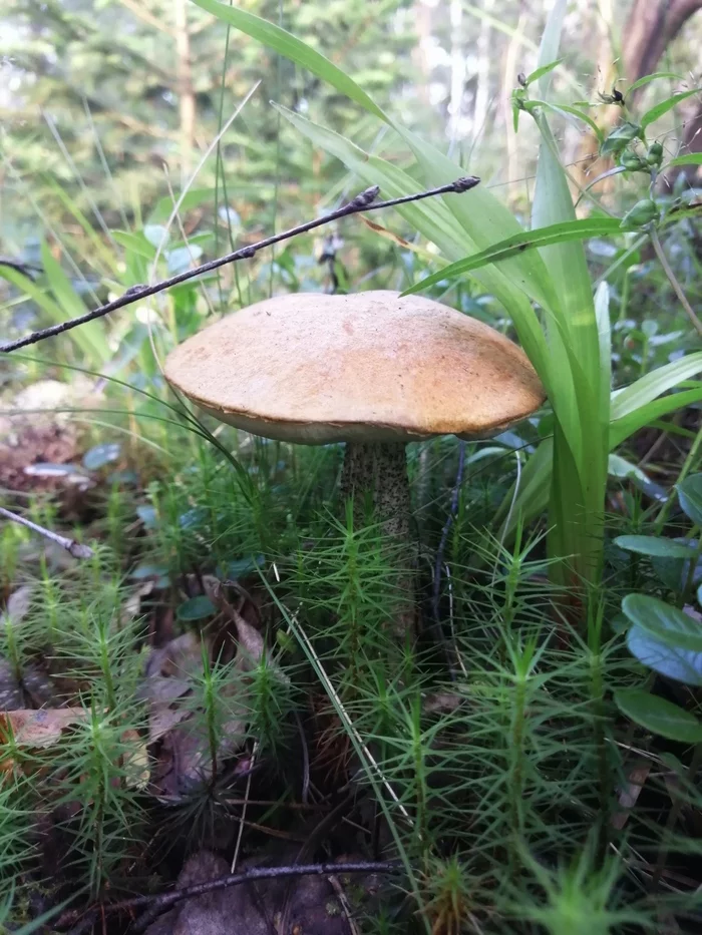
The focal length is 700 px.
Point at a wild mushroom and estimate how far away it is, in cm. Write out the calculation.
Location: (358, 381)
Opposite edges: (165, 363), (542, 399)
Apparent span = √((542 − 165)² + (399 − 363)²) = 379 px
True span ≈ 9.5 cm
Depth = focal length × true span / apparent span = 700 × 9.5 / 379 = 17.5 cm
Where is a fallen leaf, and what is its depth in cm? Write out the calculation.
Location: (257, 903)
Opposite edges: (146, 929), (369, 891)
Apparent span = √((369 − 146)² + (929 − 891)²) = 226 px
True span ≈ 5.0 cm
Depth = focal length × true span / apparent span = 700 × 5.0 / 226 = 15.5 cm
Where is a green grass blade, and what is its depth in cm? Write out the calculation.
Location: (432, 229)
Opposite edges: (280, 107), (547, 350)
Apparent span = √((547 − 280)² + (350 − 107)²) = 361 px
True span ≈ 9.9 cm
Depth = focal length × true span / apparent span = 700 × 9.9 / 361 = 19.2 cm
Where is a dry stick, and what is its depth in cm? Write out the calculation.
Location: (227, 882)
Opposite edges: (58, 924), (395, 861)
Apparent span = √((395 − 58)² + (924 − 861)²) = 343 px
True span ≈ 7.3 cm
Depth = focal length × true span / apparent span = 700 × 7.3 / 343 = 14.9 cm
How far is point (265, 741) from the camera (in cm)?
16.6
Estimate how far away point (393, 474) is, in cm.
21.1
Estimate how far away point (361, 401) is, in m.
0.161
